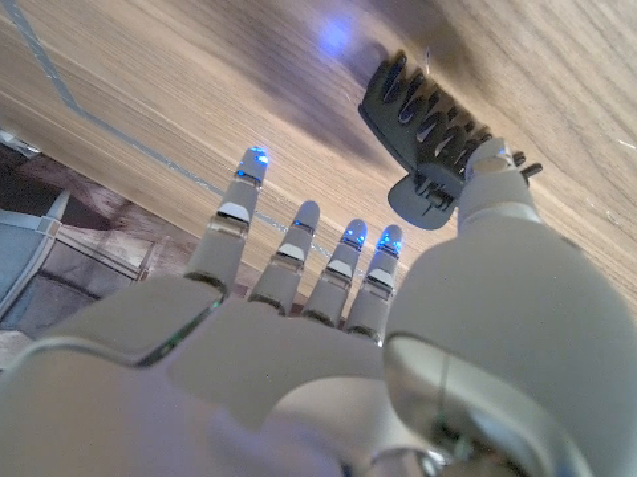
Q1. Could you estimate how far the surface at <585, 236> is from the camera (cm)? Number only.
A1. 18.7

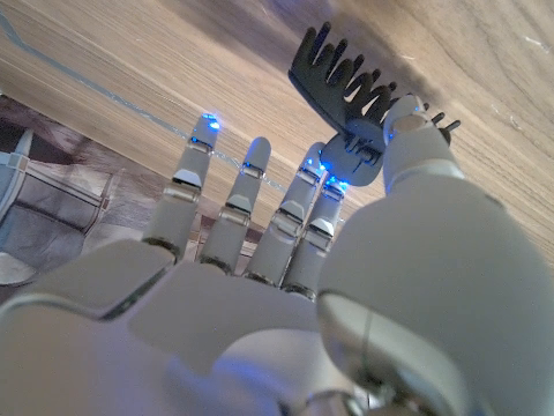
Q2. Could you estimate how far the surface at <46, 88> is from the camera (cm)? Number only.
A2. 39.9

